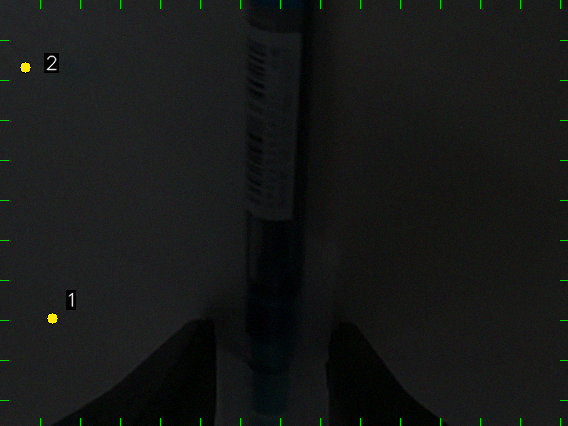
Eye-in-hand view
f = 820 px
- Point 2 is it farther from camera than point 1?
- no
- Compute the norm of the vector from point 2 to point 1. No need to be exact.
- 5cm
